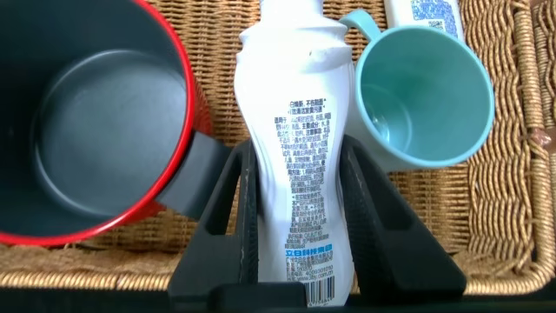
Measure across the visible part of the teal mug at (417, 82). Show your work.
Physical size ~ 7.9 cm
Edges: (415, 25), (422, 167)
Size in pixels = sqrt((422 - 415)**2 + (167 - 25)**2) = 142 px
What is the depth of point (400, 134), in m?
0.220
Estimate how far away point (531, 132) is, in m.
0.195
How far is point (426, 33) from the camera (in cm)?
15.8
